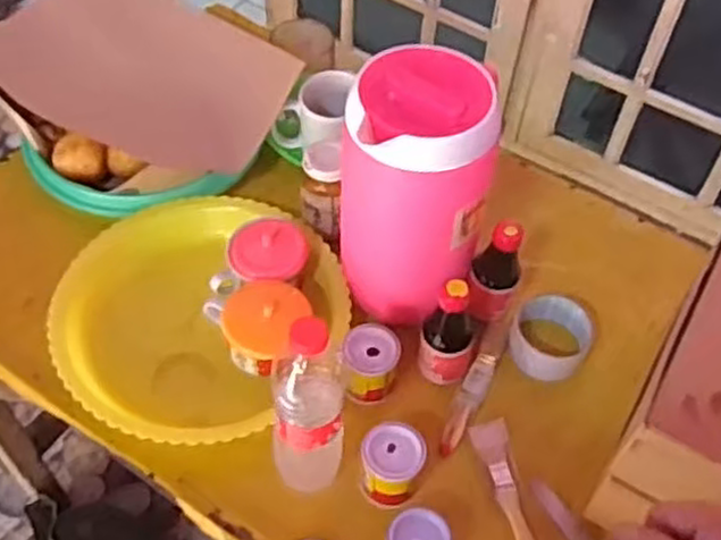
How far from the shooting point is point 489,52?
1.722 metres

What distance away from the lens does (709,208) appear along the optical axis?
1693 mm

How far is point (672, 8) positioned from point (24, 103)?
43.79 inches

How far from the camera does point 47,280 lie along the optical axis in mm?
939

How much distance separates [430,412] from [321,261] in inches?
8.03

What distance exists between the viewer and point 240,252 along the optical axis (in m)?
0.872

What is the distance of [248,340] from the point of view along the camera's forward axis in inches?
32.52

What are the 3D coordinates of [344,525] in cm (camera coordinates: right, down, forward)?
(-1.5, 23.7, 77.2)

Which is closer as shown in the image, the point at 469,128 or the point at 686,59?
the point at 469,128

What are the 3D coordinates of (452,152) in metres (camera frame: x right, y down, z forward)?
(0.079, -0.101, 0.719)

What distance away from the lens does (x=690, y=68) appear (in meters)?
2.185

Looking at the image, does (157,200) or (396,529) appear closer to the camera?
(396,529)

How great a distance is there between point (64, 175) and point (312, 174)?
0.295 meters

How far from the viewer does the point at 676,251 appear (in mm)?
971

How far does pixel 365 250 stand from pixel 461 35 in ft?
3.310

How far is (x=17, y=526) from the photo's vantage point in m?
1.481

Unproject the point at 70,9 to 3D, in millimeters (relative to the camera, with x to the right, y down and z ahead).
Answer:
(-359, -323, 1041)

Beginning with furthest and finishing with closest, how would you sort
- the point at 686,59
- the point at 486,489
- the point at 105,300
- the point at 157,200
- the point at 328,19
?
the point at 686,59 > the point at 328,19 > the point at 157,200 > the point at 105,300 > the point at 486,489

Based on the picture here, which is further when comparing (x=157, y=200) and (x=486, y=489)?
(x=157, y=200)

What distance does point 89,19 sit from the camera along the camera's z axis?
3.439 ft

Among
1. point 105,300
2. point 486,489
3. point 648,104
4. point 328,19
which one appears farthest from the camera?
point 328,19

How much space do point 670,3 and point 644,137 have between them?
2.939ft

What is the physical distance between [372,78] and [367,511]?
39.6 centimetres
